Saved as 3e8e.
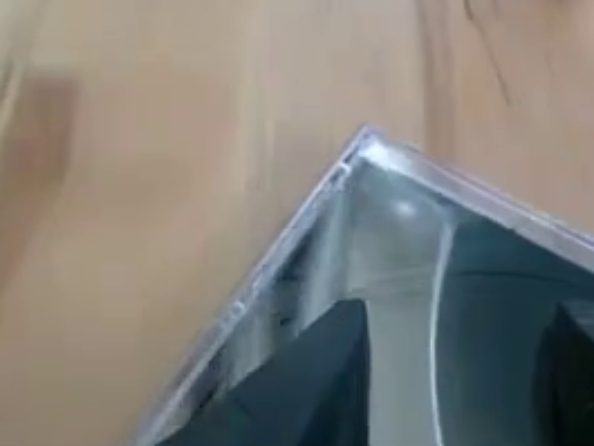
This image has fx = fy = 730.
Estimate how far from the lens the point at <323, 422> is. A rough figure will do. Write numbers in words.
eight centimetres
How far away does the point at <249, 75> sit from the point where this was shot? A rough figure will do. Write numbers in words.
sixteen centimetres
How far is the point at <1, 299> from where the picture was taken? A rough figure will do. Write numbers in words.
fourteen centimetres
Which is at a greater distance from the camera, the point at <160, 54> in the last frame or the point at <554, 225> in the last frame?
the point at <160, 54> in the last frame
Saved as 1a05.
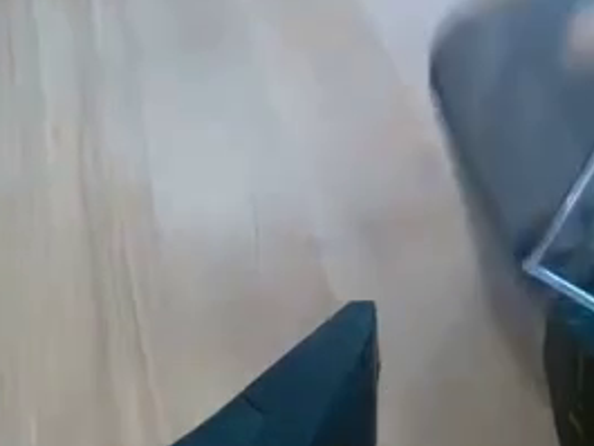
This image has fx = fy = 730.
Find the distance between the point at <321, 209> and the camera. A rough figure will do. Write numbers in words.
twenty-three centimetres
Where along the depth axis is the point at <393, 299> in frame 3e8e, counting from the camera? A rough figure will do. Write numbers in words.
thirteen centimetres
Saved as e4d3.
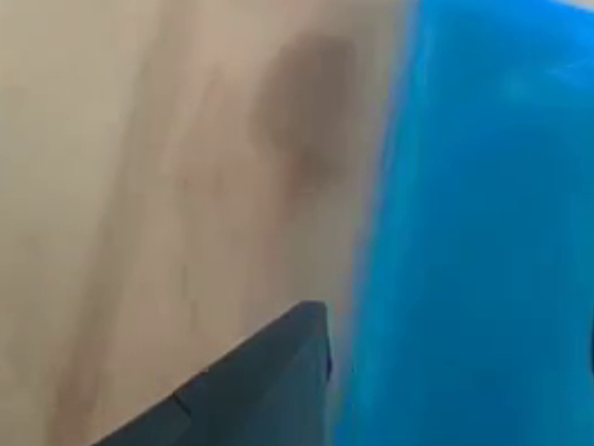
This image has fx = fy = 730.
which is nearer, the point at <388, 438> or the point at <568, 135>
the point at <388, 438>
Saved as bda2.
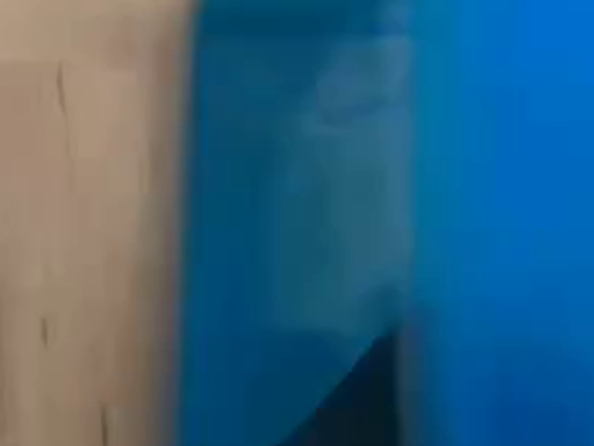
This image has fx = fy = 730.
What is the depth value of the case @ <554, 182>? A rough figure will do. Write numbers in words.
six centimetres
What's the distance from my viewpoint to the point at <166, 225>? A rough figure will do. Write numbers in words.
twenty-two centimetres
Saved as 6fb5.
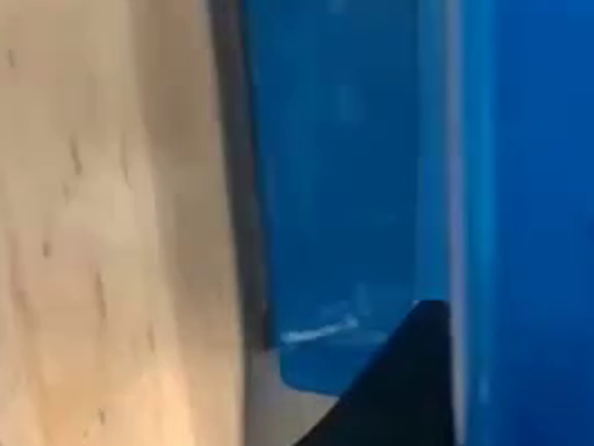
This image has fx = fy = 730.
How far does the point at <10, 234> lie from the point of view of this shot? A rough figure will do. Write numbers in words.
twenty-three centimetres
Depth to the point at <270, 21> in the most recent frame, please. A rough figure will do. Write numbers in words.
twenty-one centimetres
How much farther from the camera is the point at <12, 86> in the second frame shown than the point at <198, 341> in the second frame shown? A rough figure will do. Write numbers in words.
eight centimetres
